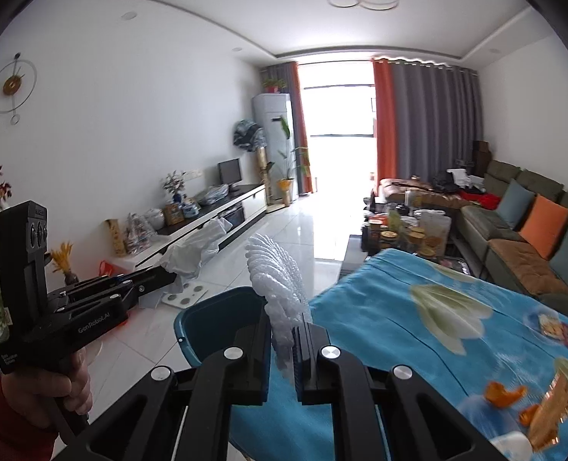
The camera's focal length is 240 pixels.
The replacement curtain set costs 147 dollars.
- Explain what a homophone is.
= A homophone is a word that sounds the same as another word but has a different meaning, such as "pair" and "pear".
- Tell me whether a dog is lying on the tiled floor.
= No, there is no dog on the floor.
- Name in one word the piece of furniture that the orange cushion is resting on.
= Sofa
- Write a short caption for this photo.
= A robotic gripper reaches into a bright living room with a blue-covered table and a sofa.
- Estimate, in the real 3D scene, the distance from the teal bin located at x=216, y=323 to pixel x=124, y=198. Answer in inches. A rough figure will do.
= 68
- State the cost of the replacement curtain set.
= 147 dollars
